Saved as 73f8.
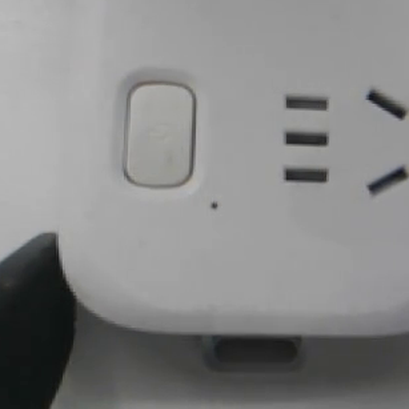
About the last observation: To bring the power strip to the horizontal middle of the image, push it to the left.
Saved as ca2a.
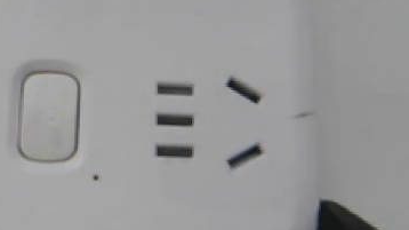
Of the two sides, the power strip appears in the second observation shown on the left.
